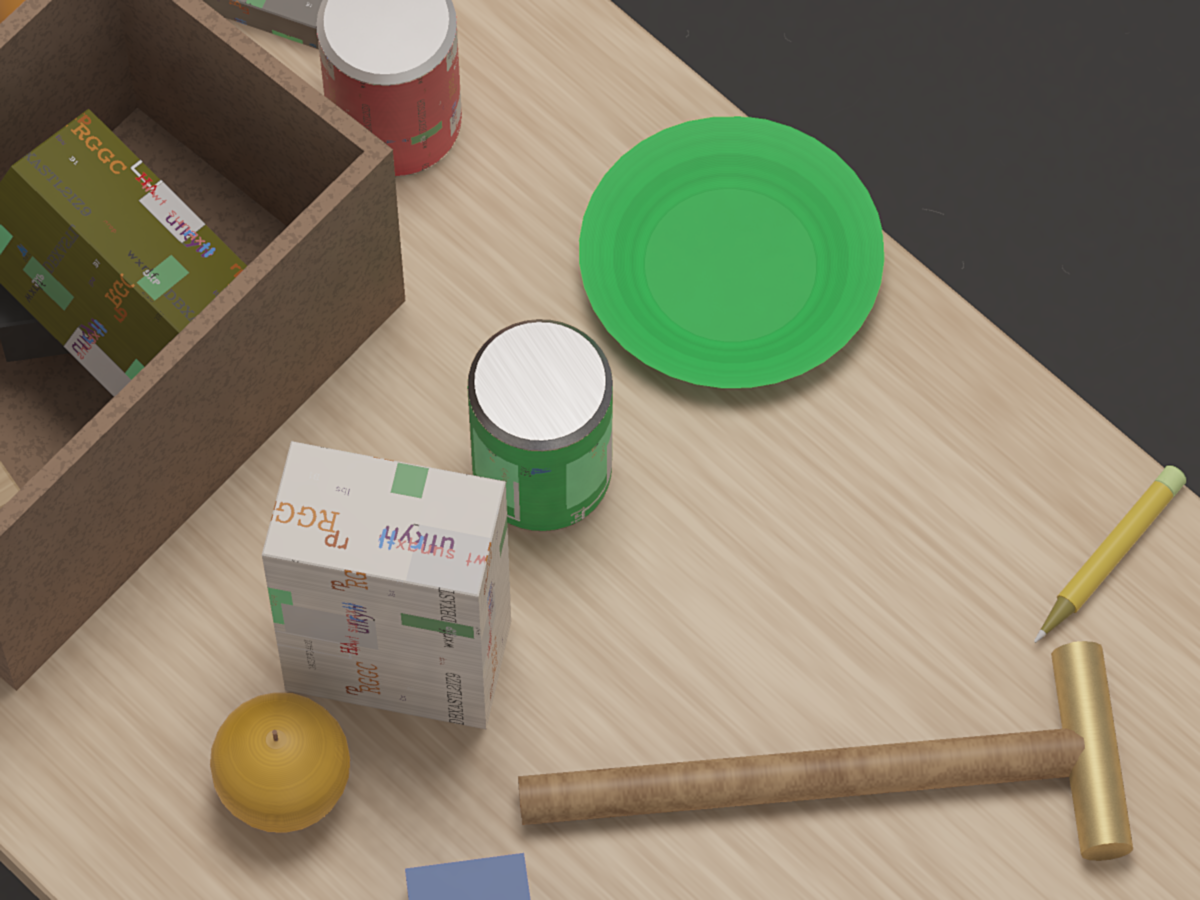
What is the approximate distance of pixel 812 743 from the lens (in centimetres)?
223.3

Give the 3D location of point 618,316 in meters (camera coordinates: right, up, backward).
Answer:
(0.010, 0.071, -2.316)

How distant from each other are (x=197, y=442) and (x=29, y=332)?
11.7 centimetres

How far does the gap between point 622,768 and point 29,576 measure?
0.32m

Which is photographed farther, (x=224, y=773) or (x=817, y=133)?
(x=817, y=133)

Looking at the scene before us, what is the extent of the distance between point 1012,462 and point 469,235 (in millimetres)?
320

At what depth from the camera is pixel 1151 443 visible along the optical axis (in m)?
3.23

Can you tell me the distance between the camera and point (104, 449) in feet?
6.99

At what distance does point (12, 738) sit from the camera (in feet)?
7.33

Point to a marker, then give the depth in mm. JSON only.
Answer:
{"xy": [1114, 547], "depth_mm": 2265}

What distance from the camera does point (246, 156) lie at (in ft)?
7.60

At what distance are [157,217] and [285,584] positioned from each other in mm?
225

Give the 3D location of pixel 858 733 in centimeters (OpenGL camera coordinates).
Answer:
(13.3, -14.6, -223.5)

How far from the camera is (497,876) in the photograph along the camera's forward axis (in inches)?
85.37

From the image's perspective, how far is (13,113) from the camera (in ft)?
7.44

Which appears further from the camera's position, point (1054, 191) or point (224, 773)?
point (1054, 191)

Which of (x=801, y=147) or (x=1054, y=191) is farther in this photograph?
(x=1054, y=191)

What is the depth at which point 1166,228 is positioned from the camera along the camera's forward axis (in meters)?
3.30
